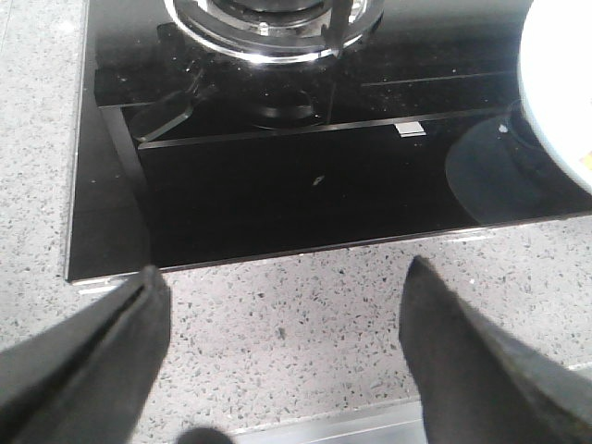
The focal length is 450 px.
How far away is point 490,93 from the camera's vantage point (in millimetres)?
338

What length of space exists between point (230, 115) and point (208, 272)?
4.52 inches

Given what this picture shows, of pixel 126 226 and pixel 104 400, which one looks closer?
pixel 104 400

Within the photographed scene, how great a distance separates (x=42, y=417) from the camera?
64 millimetres

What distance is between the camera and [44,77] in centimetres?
32.2

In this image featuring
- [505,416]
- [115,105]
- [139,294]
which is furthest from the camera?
[115,105]

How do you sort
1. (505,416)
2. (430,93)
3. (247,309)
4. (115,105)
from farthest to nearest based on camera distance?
(430,93) > (115,105) > (247,309) > (505,416)

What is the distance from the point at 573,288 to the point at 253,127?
0.709 ft

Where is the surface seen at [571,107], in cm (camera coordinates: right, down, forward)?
(17.1, -5.8, 28.5)

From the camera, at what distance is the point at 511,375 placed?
0.242ft

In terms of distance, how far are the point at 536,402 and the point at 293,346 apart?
17.5 cm

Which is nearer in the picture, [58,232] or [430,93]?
[58,232]

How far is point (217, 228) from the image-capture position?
0.262 m

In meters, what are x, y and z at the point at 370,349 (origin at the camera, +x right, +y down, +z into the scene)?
(0.038, 0.076, 0.234)

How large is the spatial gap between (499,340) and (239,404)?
165 mm

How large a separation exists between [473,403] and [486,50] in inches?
13.52

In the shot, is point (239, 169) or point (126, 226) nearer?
point (126, 226)

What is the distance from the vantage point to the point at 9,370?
0.219 feet

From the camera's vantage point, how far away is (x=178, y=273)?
24.8 cm

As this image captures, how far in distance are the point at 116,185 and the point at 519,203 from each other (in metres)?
0.249

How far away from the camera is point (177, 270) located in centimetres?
25.0

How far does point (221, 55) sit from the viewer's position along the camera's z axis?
1.113ft

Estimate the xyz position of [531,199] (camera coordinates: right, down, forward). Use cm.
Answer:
(14.8, -0.1, 28.9)
